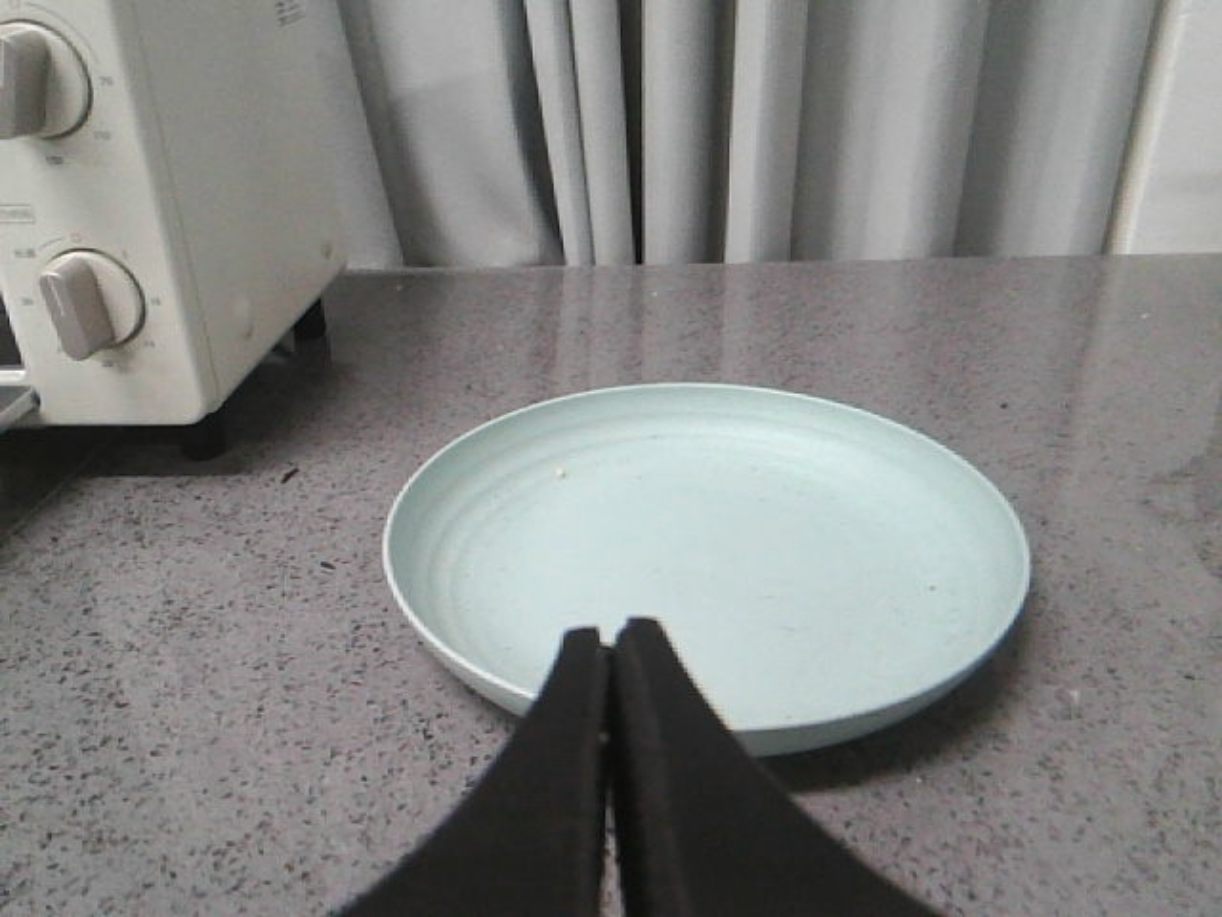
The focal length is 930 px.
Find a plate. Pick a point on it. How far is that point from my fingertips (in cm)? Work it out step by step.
Where the fingertips would meet: at (623, 692), depth ≈ 11.7 cm
Plate: at (829, 568), depth ≈ 31.3 cm
Ahead = object depth - fingertip depth = 31.3 - 11.7 = 19.6 cm
Right of the fingertips ≈ 7.0 cm
Down from the fingertips ≈ 1.2 cm
Total distance = √(ahead² + right² + down²) = √(19.6² + 7.0² + 1.2²) = 20.8 cm
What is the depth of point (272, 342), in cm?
42.5
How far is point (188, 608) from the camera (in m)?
0.306
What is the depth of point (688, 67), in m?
0.604
